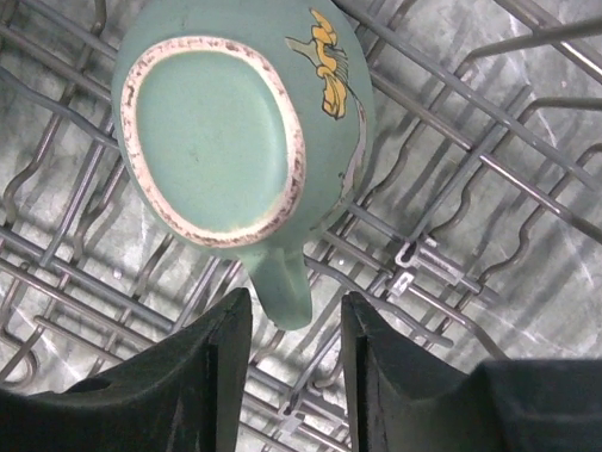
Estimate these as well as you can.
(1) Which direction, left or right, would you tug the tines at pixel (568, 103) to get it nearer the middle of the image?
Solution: Left
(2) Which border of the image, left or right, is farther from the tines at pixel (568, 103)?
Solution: Left
